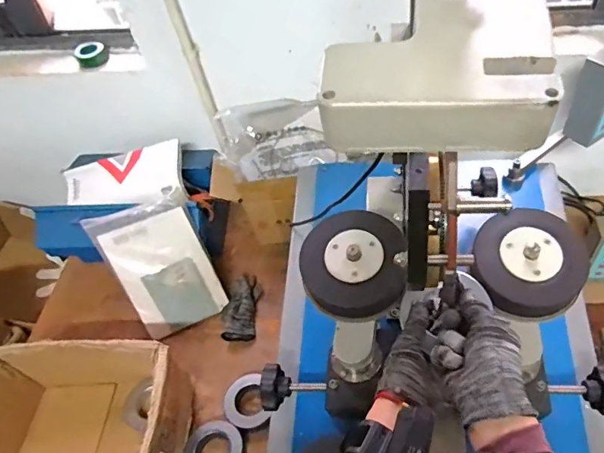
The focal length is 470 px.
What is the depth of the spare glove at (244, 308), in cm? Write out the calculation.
Edge pixels: (246, 274), (236, 342)
Physical size ≈ 15.2 cm
Size in the image = √((246 - 236)² + (342 - 274)²) = 69 px
Distance = focal length · physical size / size in the image = 470 · 15.2 / 69 = 103.5 cm
